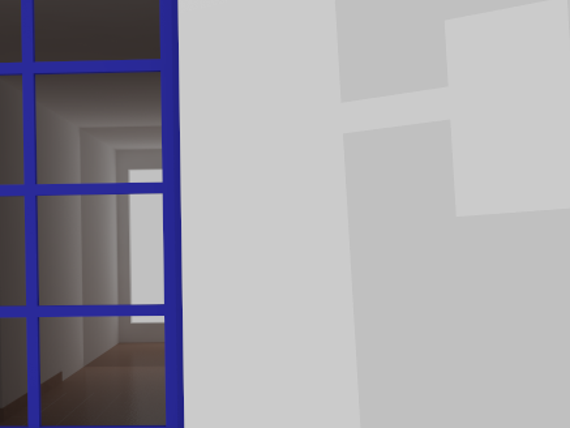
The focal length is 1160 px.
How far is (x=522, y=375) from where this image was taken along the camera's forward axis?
309 cm

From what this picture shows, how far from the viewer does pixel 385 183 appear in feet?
10.1

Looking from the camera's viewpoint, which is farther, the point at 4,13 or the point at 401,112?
the point at 4,13

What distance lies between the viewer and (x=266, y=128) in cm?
309

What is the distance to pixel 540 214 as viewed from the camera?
310cm

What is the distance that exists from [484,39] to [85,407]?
646 cm

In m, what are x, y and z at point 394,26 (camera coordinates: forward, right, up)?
(3.10, 0.29, 0.49)

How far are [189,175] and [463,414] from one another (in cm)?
96

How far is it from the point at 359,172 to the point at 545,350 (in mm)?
678

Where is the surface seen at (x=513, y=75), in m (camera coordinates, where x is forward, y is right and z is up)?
(3.11, 0.60, 0.36)

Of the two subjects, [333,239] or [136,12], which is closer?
[333,239]

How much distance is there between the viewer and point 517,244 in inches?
122

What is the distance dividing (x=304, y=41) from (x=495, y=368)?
100cm

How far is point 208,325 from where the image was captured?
3077 mm

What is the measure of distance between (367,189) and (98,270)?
407 inches

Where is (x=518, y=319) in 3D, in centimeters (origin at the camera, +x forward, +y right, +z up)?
(309, 61, -28)

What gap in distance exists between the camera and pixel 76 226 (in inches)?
459

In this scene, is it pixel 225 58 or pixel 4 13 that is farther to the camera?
pixel 4 13

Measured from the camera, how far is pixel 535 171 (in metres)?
3.10

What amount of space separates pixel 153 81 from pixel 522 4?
19.2 ft

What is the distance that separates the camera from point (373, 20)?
3.10 meters
